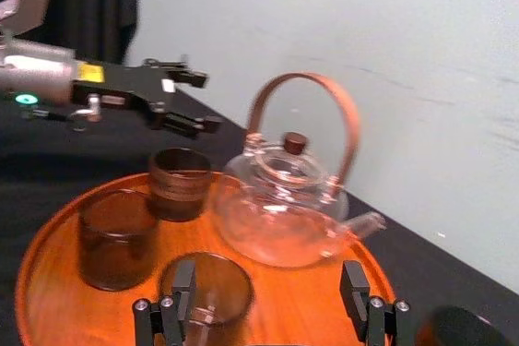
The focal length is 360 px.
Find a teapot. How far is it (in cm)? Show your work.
Location: (279, 208)
Endpoints: (265, 84), (310, 264)
Size in the image = √((310 − 265)² + (264 − 84)²) = 186 px
True size ≈ 19.2 cm
Distance = focal length × true size / size in the image = 360 × 19.2 / 186 = 37.2 cm
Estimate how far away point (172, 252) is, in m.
0.360
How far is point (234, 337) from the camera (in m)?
0.233
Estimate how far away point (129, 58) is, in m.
1.110
